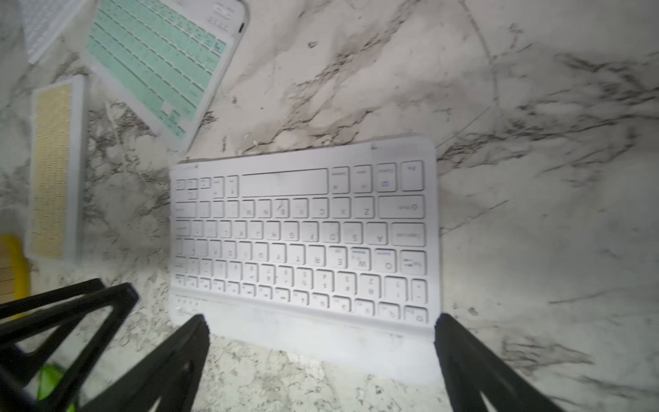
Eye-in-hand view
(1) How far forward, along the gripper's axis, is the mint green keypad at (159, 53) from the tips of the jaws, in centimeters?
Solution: Around 25.1 cm to go.
